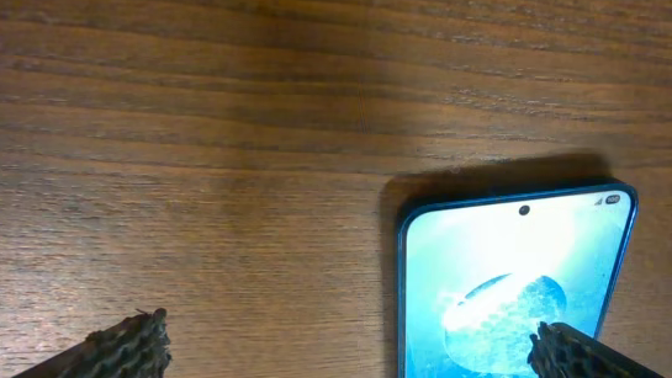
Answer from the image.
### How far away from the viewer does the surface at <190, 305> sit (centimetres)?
around 12.6 cm

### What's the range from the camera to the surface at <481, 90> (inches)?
around 4.3 in

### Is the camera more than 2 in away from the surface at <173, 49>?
yes

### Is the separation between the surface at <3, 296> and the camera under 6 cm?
no

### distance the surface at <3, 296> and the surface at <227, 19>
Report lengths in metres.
around 0.101 m

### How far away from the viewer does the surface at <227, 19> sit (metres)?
around 0.095 m

